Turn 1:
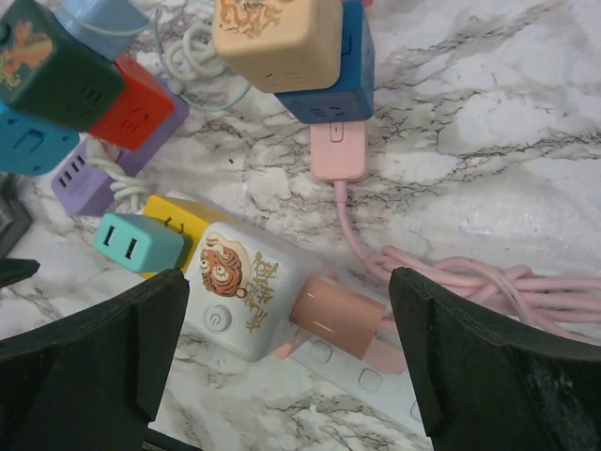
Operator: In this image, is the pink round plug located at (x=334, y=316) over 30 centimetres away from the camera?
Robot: No
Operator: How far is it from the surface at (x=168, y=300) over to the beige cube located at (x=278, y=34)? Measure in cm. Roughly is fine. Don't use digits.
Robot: Fourteen centimetres
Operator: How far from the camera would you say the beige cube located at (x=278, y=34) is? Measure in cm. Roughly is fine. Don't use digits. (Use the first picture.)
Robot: Eighteen centimetres
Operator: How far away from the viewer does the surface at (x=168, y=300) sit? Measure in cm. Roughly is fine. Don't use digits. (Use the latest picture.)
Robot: Thirteen centimetres
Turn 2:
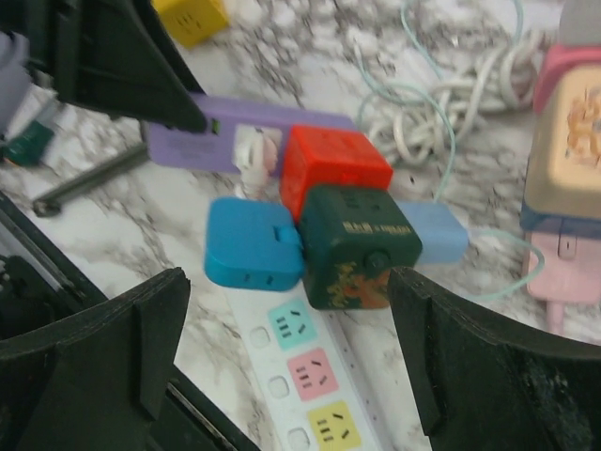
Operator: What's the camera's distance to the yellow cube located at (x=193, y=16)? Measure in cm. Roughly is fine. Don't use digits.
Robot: Thirty-seven centimetres
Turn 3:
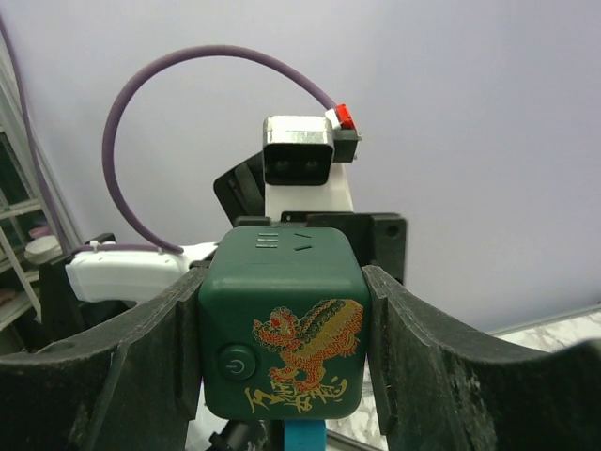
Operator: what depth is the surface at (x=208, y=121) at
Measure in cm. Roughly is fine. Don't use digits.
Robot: Sixty-five centimetres
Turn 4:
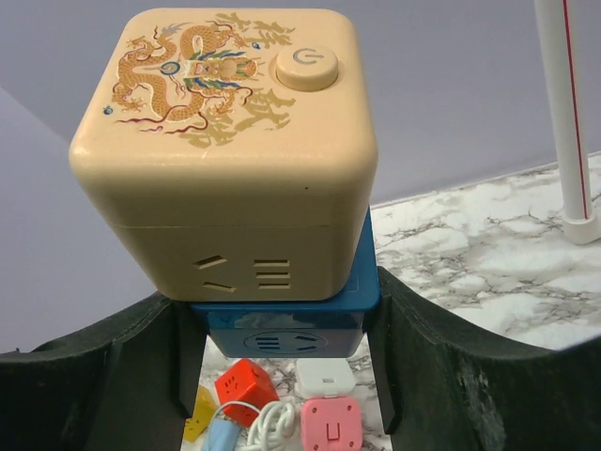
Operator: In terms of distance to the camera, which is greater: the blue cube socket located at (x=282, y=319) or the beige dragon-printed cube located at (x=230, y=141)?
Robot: The blue cube socket
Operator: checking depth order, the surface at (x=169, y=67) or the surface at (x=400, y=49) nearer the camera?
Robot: The surface at (x=169, y=67)
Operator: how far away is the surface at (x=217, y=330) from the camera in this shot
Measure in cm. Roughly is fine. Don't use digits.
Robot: Twelve centimetres
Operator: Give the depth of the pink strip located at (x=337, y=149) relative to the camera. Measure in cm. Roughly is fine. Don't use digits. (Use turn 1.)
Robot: Twenty-nine centimetres
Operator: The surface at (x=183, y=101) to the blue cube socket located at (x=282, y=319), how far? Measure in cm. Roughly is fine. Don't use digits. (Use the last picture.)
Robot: Seven centimetres
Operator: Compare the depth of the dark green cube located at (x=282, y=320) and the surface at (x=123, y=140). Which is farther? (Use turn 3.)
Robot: The surface at (x=123, y=140)
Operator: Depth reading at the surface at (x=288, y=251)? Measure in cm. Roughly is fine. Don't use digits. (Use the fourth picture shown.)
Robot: Eight centimetres
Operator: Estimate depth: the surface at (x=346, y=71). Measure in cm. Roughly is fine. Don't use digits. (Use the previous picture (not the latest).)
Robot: Sixty-three centimetres
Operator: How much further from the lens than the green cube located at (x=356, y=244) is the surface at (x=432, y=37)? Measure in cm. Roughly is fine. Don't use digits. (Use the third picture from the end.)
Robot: Fourteen centimetres
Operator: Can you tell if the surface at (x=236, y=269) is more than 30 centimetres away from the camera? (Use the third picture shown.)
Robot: No
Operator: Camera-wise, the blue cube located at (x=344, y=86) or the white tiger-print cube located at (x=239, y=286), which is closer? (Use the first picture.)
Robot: The white tiger-print cube
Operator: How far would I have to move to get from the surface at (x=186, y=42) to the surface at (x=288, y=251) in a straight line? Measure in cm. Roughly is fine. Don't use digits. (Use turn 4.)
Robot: Five centimetres
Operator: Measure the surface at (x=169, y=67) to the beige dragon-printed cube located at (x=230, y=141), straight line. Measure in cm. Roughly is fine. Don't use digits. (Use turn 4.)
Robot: Three centimetres
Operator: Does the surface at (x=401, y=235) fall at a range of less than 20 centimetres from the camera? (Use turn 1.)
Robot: No
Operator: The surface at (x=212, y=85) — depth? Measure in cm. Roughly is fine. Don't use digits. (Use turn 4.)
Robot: Seven centimetres
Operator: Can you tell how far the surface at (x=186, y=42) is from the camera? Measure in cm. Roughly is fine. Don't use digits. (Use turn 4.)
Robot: Eight centimetres
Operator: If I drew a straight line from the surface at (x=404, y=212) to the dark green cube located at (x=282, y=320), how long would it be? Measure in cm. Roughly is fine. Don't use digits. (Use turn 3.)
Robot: Sixty-three centimetres
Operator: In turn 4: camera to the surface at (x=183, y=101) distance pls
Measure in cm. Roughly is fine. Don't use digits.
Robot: Seven centimetres
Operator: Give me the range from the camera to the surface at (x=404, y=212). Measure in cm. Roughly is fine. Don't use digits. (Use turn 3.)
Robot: Seventy centimetres
